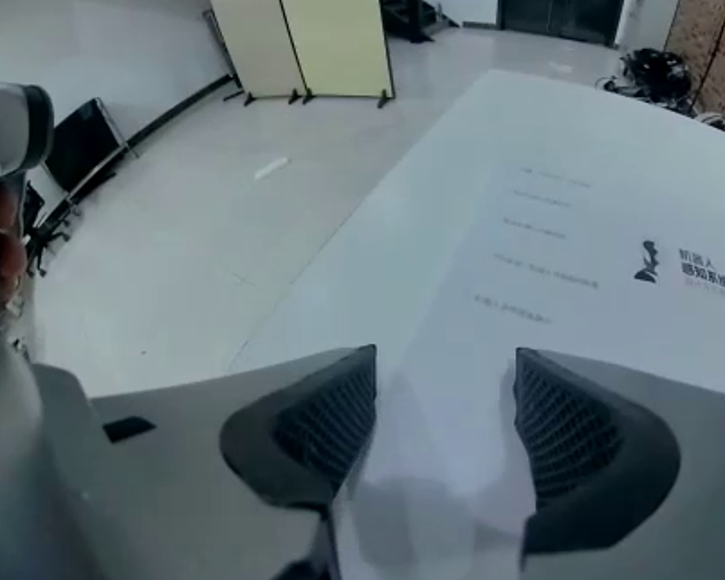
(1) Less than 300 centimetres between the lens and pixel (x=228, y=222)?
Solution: yep
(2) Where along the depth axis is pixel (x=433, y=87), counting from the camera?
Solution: roughly 183 centimetres
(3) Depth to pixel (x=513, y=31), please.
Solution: roughly 256 centimetres
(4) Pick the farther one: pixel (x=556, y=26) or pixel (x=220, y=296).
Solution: pixel (x=556, y=26)
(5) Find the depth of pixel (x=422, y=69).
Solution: roughly 209 centimetres
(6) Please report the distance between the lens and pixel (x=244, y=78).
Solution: roughly 231 centimetres
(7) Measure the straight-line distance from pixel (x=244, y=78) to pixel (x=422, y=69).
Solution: roughly 187 centimetres
